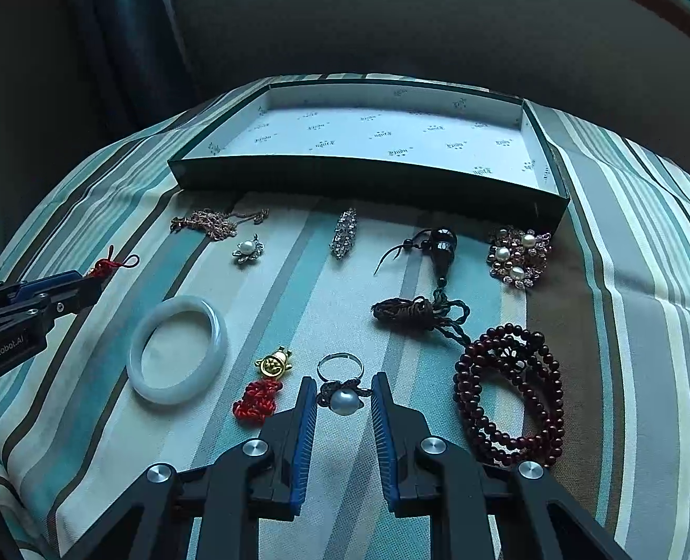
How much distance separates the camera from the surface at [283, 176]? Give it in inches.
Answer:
9.3 inches
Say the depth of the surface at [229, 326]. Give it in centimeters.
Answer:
17.6 centimeters
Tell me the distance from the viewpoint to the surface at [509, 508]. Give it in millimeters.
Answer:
56 millimeters
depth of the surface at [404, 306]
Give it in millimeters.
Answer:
164 millimeters
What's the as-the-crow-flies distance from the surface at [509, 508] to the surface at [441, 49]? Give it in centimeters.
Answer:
84.2 centimeters
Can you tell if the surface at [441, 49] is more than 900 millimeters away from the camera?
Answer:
No
